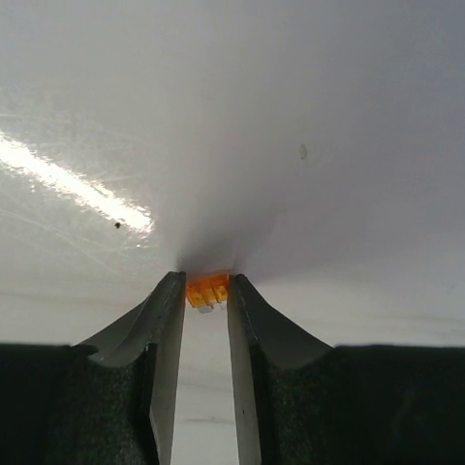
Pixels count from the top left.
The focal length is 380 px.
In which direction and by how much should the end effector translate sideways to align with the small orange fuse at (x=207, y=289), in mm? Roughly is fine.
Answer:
Should be 4 mm to the right.
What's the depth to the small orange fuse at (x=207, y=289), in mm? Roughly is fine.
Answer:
About 149 mm.
